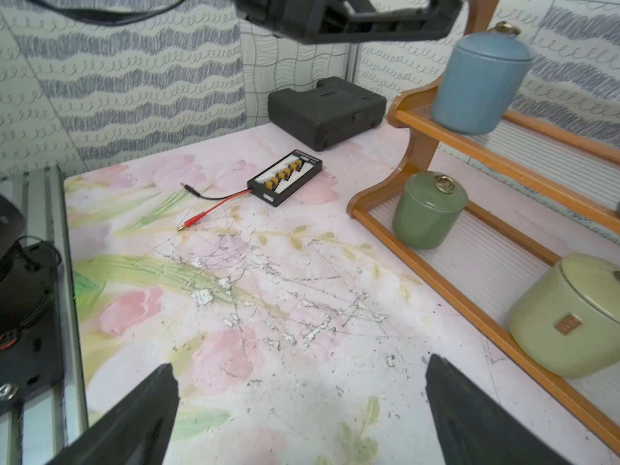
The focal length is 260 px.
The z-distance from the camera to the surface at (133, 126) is 20in.
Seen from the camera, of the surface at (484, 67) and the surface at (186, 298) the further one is the surface at (186, 298).
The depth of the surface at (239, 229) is 16in.
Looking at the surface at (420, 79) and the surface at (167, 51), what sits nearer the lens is the surface at (167, 51).
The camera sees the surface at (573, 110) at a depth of 17in.
